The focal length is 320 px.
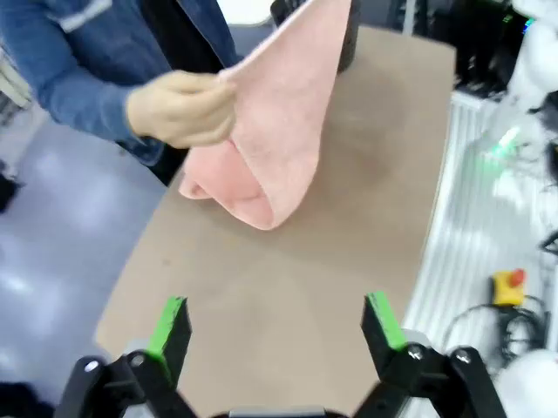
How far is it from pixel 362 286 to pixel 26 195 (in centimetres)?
287.5

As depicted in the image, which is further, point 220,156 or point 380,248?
point 220,156

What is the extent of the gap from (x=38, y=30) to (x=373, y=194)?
0.73 metres

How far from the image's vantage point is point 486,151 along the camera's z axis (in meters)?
0.80

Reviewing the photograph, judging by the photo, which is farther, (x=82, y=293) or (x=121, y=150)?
(x=121, y=150)

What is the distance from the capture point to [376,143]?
2.332 ft

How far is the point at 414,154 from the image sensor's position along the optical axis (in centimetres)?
68.1

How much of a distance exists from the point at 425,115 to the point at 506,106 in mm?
278

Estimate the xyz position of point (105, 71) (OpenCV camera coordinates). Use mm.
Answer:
(-331, -272, 499)

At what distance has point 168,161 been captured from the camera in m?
0.81

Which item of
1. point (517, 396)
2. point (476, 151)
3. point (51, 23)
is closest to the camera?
point (51, 23)

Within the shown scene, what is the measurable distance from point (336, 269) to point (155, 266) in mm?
396

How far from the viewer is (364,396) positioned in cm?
49.3

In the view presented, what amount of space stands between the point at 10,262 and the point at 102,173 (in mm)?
1157

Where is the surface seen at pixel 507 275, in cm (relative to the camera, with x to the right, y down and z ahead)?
(54.0, 14.5, 59.6)

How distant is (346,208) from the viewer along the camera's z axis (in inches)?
25.76

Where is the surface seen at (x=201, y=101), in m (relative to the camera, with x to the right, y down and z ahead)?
(-0.079, -0.117, 0.307)

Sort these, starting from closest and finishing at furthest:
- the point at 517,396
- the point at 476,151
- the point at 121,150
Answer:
the point at 517,396, the point at 476,151, the point at 121,150

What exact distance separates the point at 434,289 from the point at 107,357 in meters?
1.66

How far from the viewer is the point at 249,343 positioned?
57.0 centimetres

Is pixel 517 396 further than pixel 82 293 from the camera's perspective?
No

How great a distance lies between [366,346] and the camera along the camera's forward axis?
1.745 feet

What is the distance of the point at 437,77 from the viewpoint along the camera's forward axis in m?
0.78
